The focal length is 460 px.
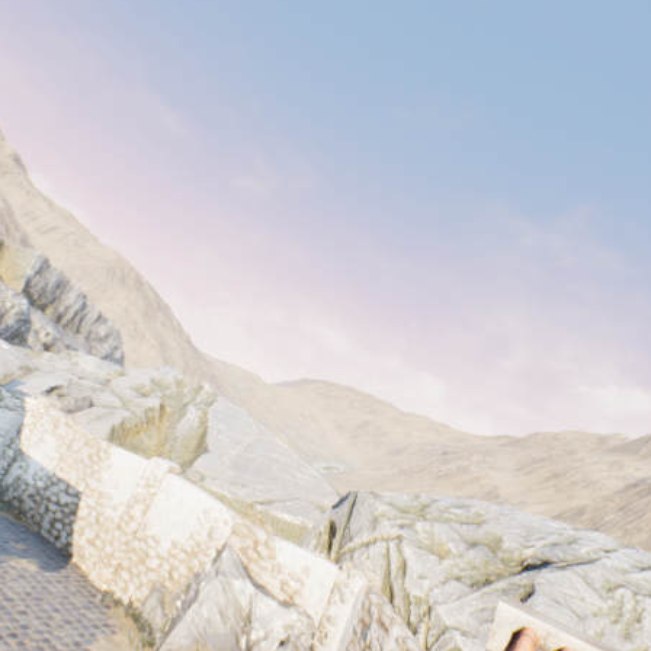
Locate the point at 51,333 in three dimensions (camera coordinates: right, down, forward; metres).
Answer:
(-19.24, 0.63, 34.50)

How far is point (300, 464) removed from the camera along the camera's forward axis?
18.0 metres

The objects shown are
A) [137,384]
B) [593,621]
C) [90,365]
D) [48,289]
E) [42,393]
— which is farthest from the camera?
[48,289]

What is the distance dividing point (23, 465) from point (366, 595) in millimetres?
12629

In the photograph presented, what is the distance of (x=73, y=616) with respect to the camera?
10.2 meters

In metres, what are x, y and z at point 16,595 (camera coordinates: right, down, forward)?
(-6.40, 5.66, 10.19)

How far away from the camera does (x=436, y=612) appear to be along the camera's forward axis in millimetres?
8483

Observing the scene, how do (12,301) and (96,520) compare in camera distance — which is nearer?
(96,520)

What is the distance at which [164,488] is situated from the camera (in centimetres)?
1258

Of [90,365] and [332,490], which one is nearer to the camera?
[332,490]

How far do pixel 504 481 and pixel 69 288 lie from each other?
70002 millimetres

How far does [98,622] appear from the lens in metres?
10.3

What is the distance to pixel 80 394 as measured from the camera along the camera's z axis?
19.9 meters

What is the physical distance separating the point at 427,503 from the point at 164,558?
280 inches

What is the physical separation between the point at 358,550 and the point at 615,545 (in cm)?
907

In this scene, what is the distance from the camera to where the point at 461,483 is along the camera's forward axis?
75163mm

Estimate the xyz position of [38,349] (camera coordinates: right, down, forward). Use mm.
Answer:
(-19506, 1709, 33428)

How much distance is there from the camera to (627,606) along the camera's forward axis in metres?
9.71

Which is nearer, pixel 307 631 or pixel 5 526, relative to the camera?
pixel 307 631

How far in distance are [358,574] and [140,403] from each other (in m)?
16.6

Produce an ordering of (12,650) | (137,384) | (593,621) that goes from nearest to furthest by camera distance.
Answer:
(12,650) < (593,621) < (137,384)

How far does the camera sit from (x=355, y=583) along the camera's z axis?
9.02m

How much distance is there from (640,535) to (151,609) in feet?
160
